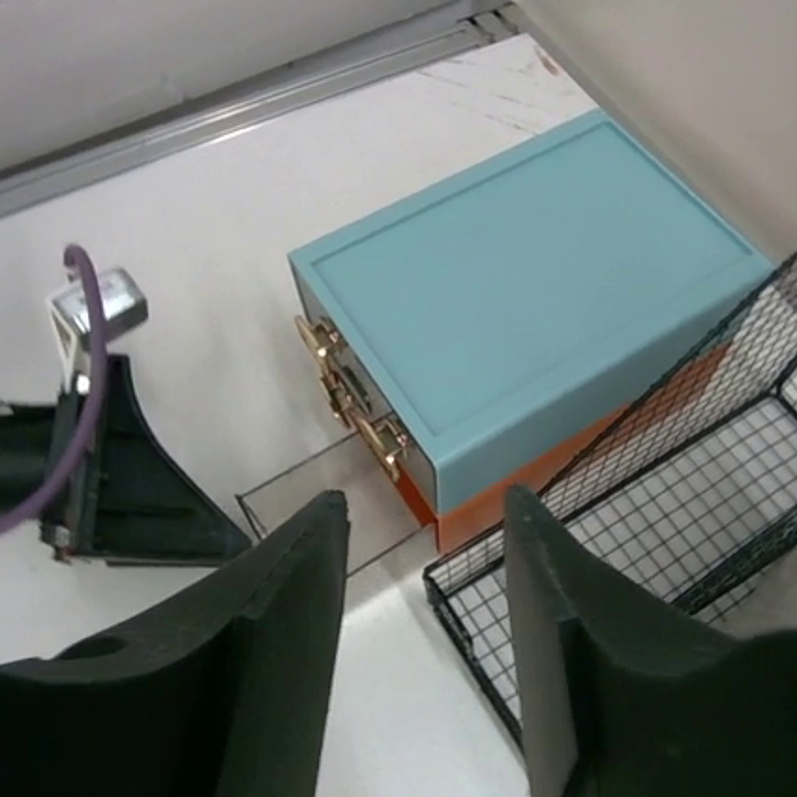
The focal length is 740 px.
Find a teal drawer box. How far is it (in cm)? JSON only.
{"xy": [509, 304], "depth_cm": 40.8}
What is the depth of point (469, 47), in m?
0.76
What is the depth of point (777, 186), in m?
0.58
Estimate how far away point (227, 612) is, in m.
0.09
